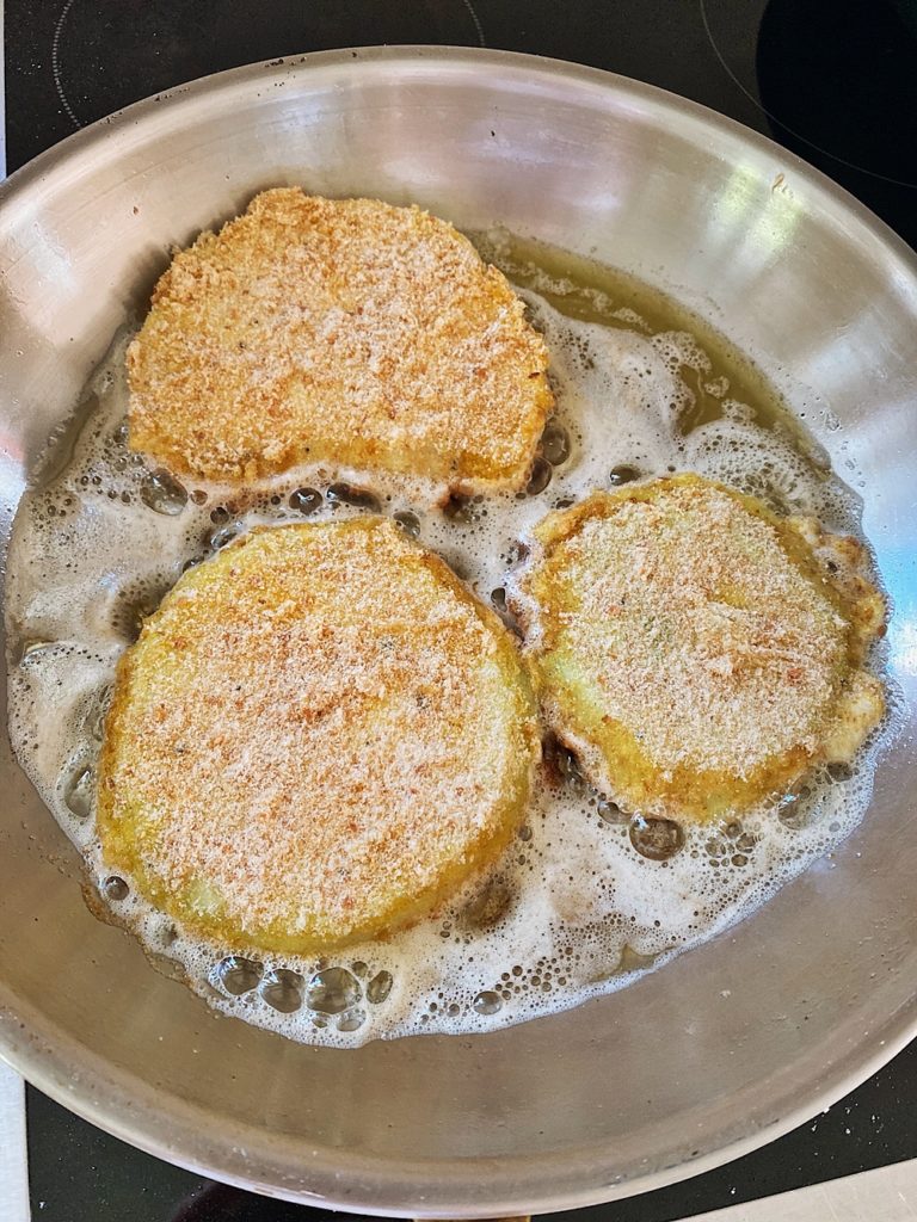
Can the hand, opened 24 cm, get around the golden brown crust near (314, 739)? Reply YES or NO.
YES.
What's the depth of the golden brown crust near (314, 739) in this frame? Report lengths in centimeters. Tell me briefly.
The golden brown crust near (314, 739) appears at a camera distance of 35.2 cm.
